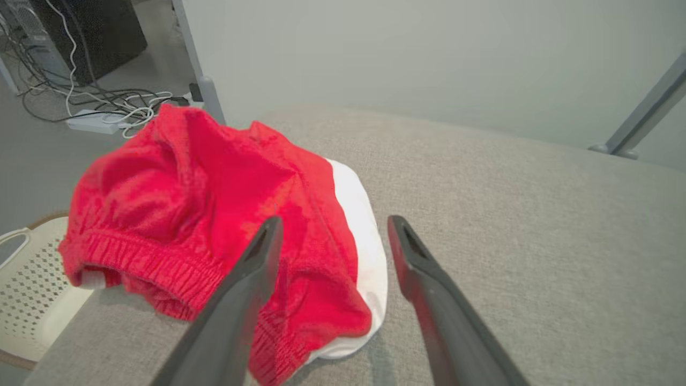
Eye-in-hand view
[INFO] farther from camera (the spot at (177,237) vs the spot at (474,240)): The spot at (474,240).
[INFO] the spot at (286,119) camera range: 32 cm.
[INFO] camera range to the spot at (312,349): 11 cm.
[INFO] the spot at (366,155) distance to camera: 27 cm.
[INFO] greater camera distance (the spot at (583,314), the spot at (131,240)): The spot at (583,314).
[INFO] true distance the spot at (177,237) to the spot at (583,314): 23 cm.
